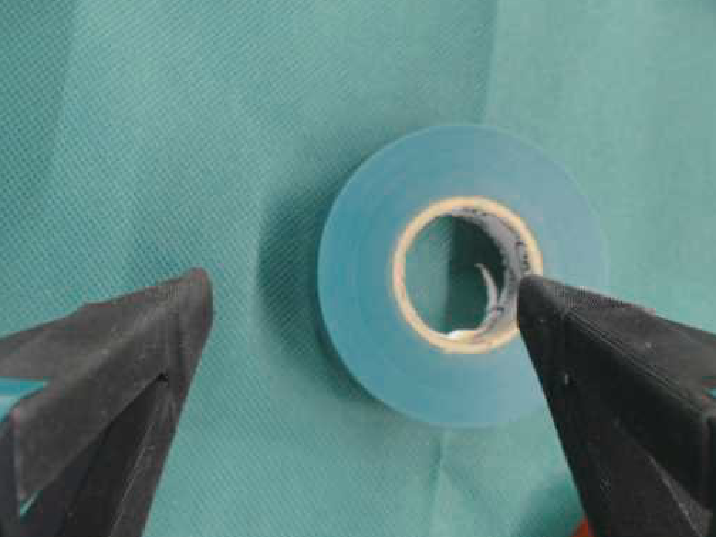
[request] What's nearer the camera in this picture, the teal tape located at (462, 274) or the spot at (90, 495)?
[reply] The spot at (90, 495) is closer to the camera.
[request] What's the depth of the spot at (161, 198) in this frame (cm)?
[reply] Maybe 21.5 centimeters.
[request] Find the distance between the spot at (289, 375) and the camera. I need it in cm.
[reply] Looks like 22.0 centimeters.
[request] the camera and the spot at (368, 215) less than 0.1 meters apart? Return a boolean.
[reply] False
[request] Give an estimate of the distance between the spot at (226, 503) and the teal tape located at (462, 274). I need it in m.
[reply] The distance is about 0.081 meters.
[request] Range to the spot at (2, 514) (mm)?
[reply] Roughly 90 millimeters from the viewpoint.
